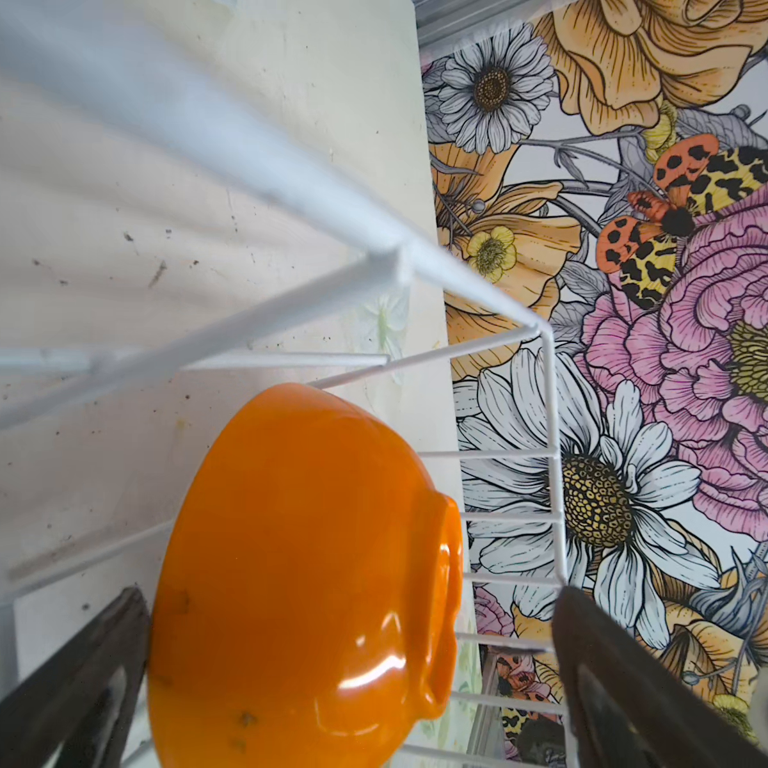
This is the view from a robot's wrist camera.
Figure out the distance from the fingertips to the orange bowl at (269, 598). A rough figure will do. 2 cm.
